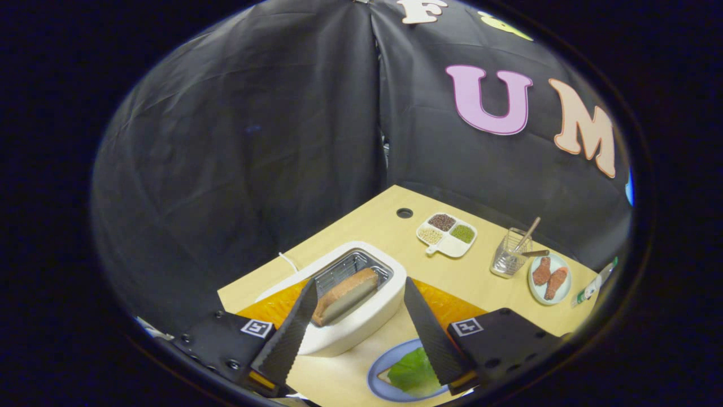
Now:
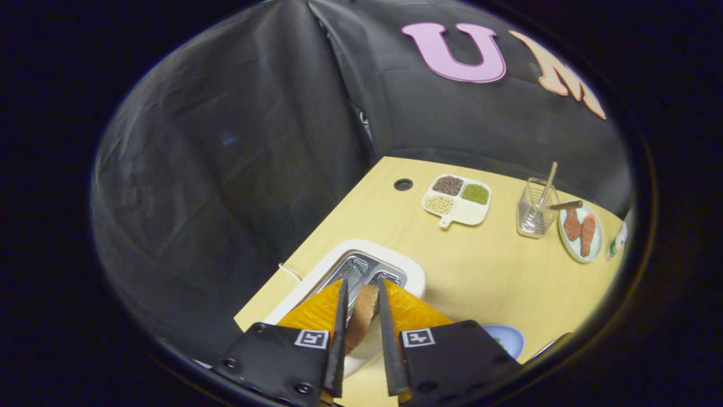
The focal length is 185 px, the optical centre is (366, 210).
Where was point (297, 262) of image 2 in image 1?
[296, 254]
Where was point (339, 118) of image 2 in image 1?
[366, 141]
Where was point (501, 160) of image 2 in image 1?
[496, 208]
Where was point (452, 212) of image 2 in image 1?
[439, 244]
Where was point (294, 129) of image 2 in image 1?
[326, 140]
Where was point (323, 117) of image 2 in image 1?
[354, 136]
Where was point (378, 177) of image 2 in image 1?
[384, 202]
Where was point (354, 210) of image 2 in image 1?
[357, 224]
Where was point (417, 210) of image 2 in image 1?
[410, 236]
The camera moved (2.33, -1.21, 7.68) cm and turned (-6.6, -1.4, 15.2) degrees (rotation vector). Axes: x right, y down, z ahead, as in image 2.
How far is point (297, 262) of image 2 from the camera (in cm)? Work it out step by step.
Match in image 1: (296, 254)
Lens distortion: too large to triangulate
Depth ≈ 43.0 cm
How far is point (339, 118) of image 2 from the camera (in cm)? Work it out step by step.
Match in image 1: (366, 141)
Lens distortion: too large to triangulate
Depth ≈ 64.3 cm
